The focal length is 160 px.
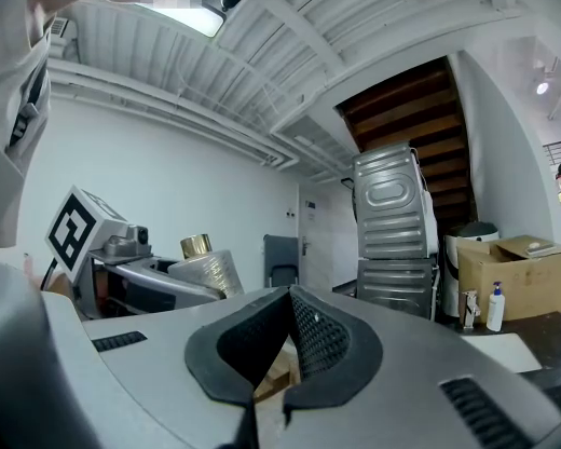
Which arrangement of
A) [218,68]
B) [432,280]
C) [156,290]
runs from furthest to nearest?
[218,68] → [432,280] → [156,290]

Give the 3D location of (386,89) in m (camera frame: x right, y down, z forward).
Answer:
(1.043, -1.309, 1.093)

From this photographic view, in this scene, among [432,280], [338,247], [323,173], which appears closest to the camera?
[432,280]

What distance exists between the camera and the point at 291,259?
7.764ft

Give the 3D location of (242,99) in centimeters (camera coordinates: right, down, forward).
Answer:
(-47.0, -145.5, 157.9)

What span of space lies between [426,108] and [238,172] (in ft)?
7.626

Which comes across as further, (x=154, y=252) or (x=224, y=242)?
(x=224, y=242)

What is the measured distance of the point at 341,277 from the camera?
11.532 feet

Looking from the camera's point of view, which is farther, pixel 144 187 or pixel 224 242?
pixel 224 242

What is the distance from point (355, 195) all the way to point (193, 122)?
6.476 ft

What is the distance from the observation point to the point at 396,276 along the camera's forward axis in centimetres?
89.2

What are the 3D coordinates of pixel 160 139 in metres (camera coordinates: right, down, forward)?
(-1.386, -0.927, 1.474)

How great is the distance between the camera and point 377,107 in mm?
1285

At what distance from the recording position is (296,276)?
2.376 m

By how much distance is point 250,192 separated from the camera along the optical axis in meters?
2.230

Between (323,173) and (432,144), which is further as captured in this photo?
(323,173)

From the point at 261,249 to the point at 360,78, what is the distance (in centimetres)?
224.8

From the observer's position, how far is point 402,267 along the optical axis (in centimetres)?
86.8

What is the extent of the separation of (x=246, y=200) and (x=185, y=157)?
95.0 cm

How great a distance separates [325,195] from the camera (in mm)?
3436

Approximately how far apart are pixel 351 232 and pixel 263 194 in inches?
107.30

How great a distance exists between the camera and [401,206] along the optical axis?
0.903m

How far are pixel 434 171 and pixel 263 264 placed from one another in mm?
2432
